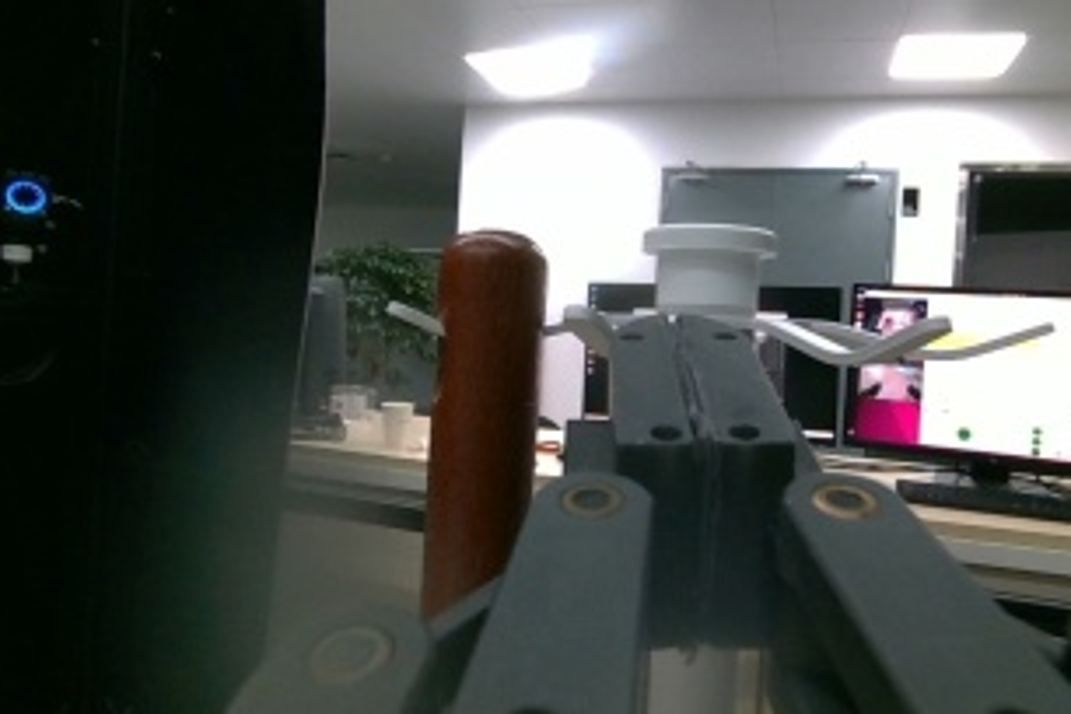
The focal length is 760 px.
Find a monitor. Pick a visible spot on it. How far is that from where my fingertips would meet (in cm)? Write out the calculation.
Where the fingertips would meet: pixel (664, 375), depth ≈ 11.2 cm
Monitor: pixel (1055, 407), depth ≈ 147.1 cm
Forward = object depth − fingertip depth = 147.1 − 11.2 = 135.9 cm
Right of the fingertips ≈ 86.9 cm
Down from the fingertips ≈ 14.4 cm
Distance = √(forward² + right² + down²) = √(135.9² + 86.9² + 14.4²) = 161.9 cm
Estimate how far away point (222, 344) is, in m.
1.368
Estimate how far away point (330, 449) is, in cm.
163.9
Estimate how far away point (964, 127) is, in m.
4.179
